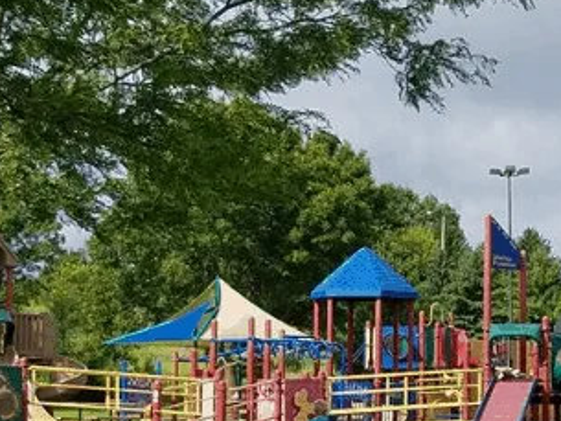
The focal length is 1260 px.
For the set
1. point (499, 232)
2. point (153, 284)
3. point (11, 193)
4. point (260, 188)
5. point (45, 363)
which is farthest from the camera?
point (153, 284)

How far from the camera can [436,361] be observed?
3011cm

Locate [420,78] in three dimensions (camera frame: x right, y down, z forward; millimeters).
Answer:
(1661, -1574, 14993)

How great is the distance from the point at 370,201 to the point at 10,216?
44849mm

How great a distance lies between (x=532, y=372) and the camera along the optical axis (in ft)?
79.7

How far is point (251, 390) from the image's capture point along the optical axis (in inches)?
868

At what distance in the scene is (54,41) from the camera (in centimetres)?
1054

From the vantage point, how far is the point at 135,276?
54.3m

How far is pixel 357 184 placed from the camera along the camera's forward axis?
56.4 meters

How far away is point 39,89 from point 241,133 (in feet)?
7.51

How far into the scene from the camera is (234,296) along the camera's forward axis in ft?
126

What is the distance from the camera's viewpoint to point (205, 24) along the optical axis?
13.9m

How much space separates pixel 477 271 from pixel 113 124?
5066 cm

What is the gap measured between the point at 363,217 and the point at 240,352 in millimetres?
12246

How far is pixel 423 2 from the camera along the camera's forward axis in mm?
15022

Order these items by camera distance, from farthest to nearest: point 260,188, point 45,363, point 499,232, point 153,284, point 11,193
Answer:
point 153,284 → point 45,363 → point 499,232 → point 260,188 → point 11,193

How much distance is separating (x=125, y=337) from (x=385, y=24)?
26933 mm

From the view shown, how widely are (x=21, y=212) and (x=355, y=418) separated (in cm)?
1535

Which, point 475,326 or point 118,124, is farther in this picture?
point 475,326

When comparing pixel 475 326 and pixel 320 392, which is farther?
pixel 475 326

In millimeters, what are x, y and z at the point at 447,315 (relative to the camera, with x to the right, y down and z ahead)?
(7632, 4782, 57063)

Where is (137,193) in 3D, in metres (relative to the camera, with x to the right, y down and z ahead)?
(-1.38, -0.15, 12.52)
